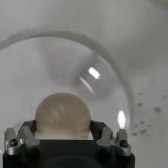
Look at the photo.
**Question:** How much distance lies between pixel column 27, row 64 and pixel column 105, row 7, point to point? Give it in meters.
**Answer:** 0.186

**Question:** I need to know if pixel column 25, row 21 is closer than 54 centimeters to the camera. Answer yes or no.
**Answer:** yes

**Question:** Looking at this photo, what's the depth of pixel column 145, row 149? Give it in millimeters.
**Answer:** 390

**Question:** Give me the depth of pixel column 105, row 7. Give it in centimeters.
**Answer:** 32.9

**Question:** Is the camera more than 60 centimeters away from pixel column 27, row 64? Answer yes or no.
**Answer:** no

